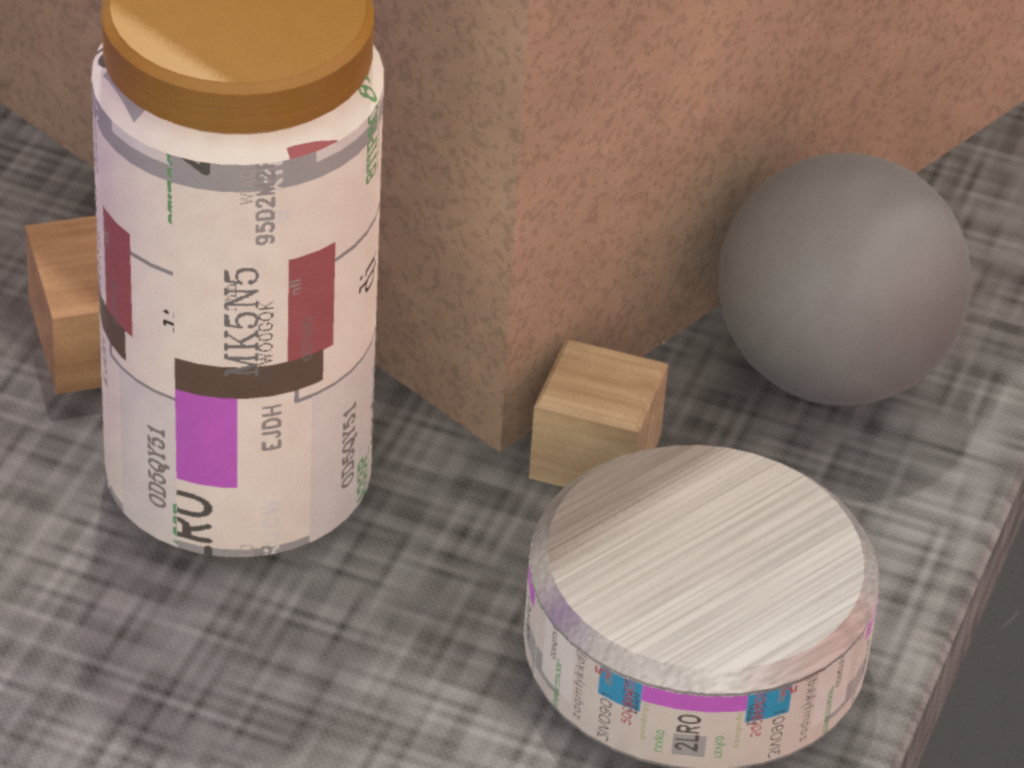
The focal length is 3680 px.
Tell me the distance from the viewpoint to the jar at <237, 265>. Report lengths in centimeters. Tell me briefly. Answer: It's about 85.8 cm away.
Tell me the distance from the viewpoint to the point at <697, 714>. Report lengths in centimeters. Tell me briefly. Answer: It's about 86.6 cm away.
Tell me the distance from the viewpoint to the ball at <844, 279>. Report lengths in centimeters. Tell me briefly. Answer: It's about 93.8 cm away.
